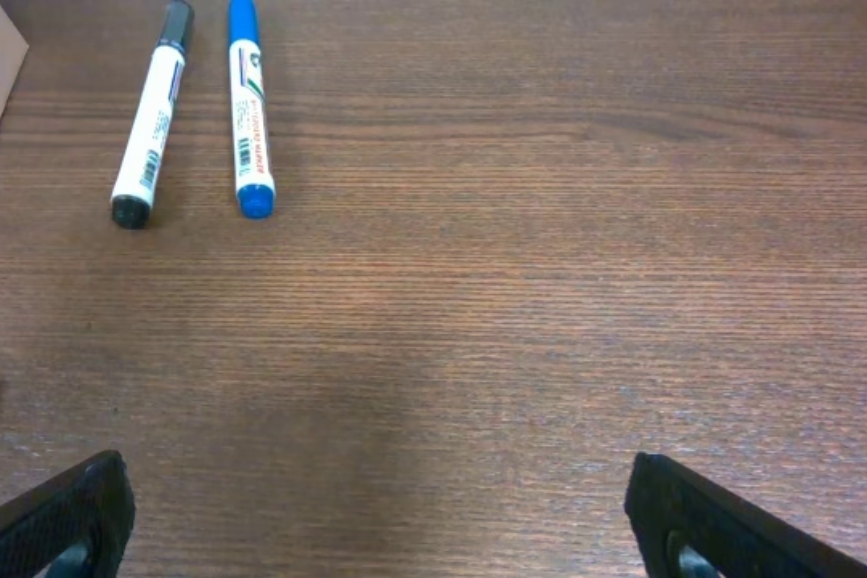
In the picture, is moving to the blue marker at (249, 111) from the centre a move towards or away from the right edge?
Away from
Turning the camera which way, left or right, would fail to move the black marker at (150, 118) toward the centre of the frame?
Right
